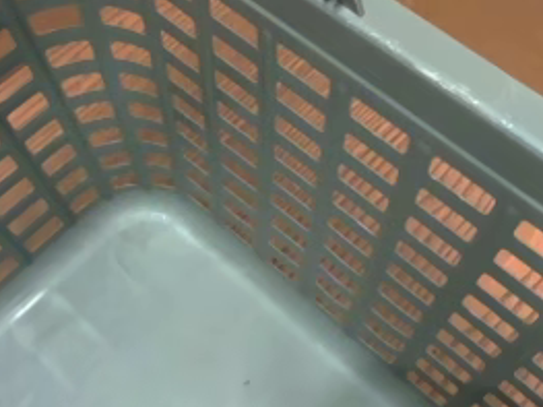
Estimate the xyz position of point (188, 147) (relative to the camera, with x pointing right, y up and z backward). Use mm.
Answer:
(-46, 32, -381)

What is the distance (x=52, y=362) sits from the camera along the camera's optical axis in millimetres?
406

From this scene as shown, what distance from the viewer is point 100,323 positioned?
416 millimetres

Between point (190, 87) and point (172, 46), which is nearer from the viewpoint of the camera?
point (172, 46)

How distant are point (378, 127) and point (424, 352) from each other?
15.0cm

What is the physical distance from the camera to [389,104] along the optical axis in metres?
0.22

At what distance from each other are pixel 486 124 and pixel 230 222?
0.792 feet

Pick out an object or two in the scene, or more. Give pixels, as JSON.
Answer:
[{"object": "grey plastic mesh basket", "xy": [482, 89]}]

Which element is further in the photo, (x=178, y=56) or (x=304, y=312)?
(x=304, y=312)

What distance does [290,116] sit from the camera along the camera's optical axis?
0.28 m

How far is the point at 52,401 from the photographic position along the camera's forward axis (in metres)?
0.40

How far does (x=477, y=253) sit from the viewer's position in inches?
9.73

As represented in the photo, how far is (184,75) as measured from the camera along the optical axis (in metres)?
0.34

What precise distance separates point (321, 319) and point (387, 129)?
126 millimetres

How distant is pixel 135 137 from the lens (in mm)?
399

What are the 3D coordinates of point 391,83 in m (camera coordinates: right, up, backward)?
(0.039, 0.039, -0.216)

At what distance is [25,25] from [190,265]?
7.34 inches

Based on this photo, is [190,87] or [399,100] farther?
[190,87]
